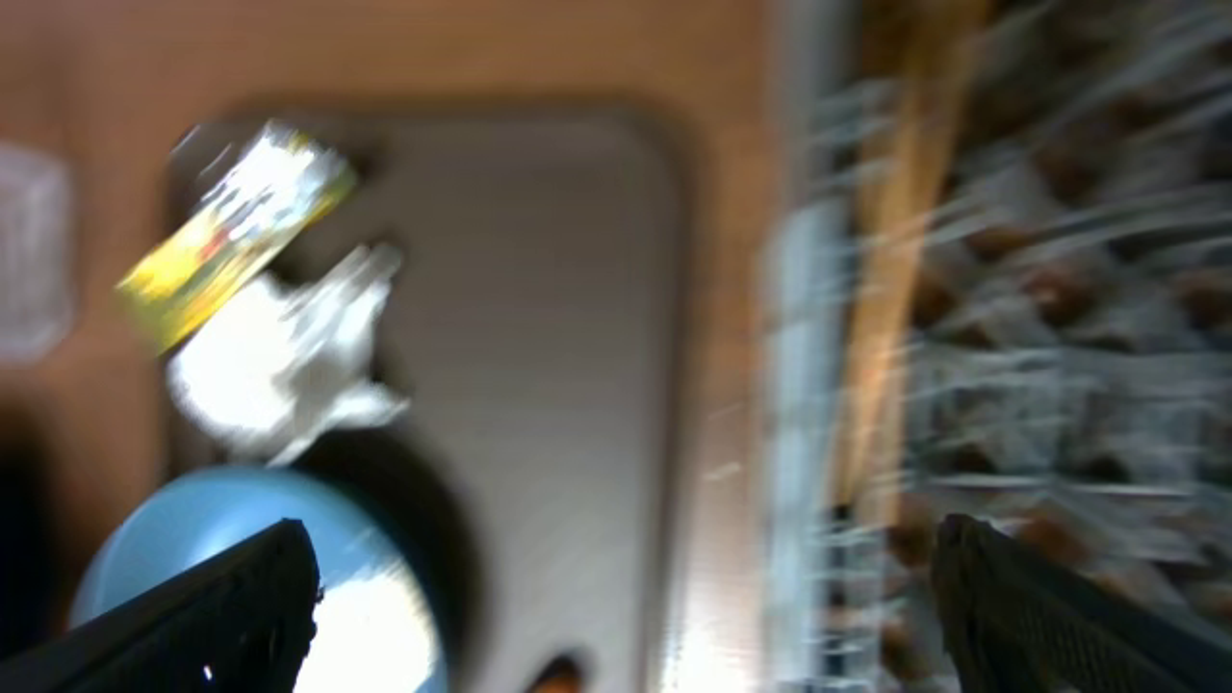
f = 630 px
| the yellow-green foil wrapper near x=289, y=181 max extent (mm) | 138 |
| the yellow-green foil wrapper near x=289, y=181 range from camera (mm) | 330 |
